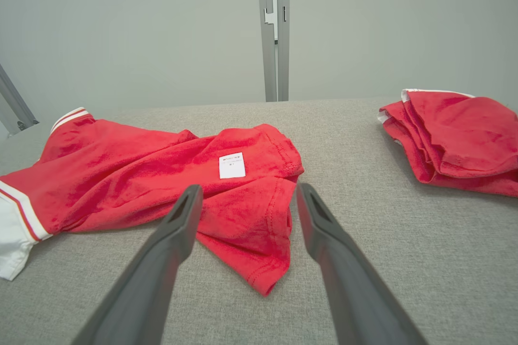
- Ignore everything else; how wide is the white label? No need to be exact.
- 1 in.
